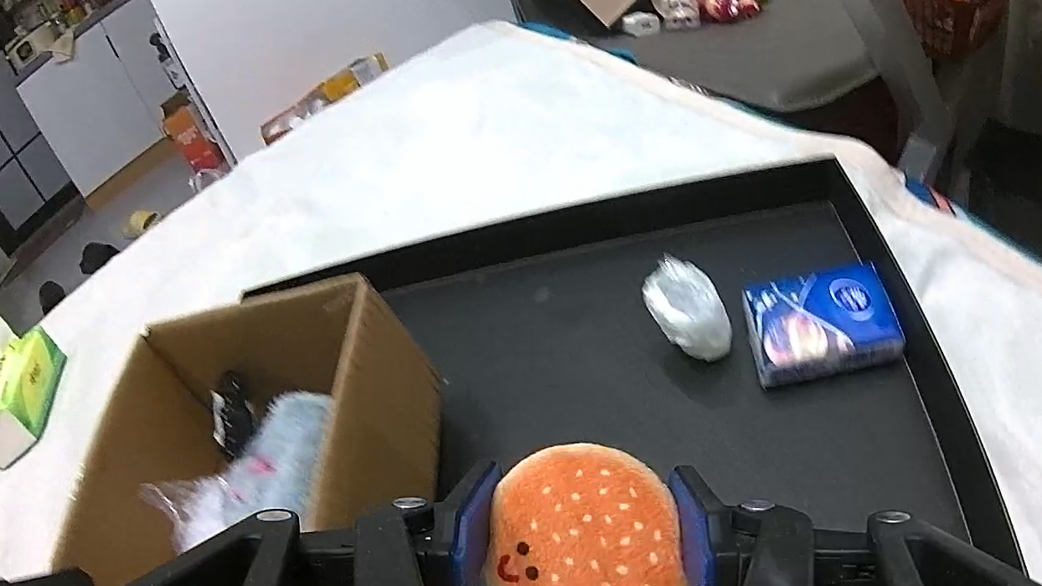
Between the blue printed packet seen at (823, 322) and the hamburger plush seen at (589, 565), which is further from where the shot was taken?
the blue printed packet
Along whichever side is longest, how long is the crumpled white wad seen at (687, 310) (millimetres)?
56 millimetres
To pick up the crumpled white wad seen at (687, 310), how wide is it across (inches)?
1.3 inches
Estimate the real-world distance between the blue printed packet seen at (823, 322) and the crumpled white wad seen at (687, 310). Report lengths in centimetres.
6.6 centimetres
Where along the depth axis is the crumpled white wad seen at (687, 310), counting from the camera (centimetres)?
28.6 centimetres
